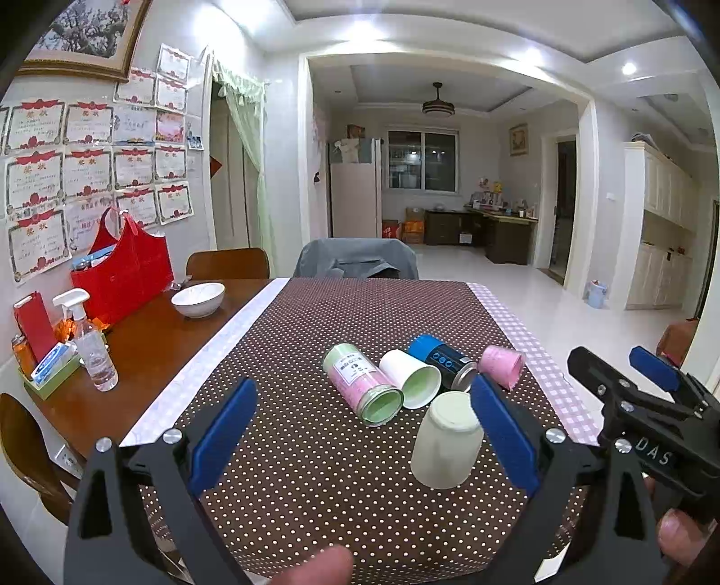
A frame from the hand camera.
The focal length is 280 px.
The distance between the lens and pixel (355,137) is 3.67 metres.
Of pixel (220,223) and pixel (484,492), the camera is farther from pixel (220,223).
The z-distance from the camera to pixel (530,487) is 0.06 metres.
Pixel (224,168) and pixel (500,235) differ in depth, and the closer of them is pixel (224,168).
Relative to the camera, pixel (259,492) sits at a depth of 0.25 metres.
